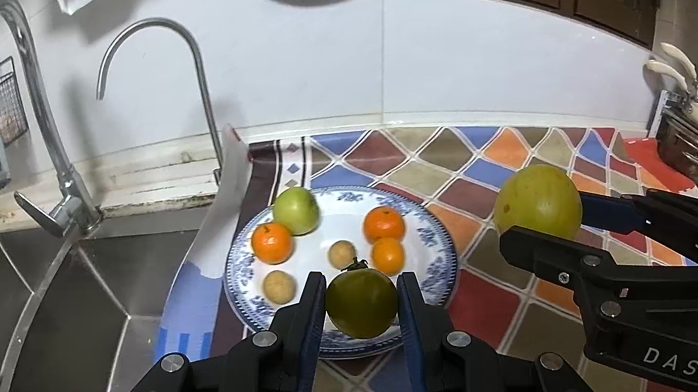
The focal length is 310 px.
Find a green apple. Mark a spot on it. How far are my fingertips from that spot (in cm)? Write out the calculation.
Where the fingertips would meet: at (360, 283), depth: about 13.1 cm
Green apple: at (295, 208), depth: about 29.9 cm
Ahead = object depth - fingertip depth = 29.9 - 13.1 = 16.8 cm
Right of the fingertips: about -6.4 cm
Down from the fingertips: about -2.8 cm
Distance = sqrt(ahead^2 + right^2 + down^2) = sqrt(16.8^2 + (-6.4)^2 + (-2.8)^2) = 18.2 cm
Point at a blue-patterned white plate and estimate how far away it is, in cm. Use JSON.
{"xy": [430, 251], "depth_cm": 29.3}
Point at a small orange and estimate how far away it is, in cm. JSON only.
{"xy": [272, 245], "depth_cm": 27.5}
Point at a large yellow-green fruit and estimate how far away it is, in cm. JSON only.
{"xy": [540, 199], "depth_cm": 12.8}
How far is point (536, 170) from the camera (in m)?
0.14
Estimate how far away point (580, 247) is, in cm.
10.1
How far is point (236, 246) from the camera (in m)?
0.29
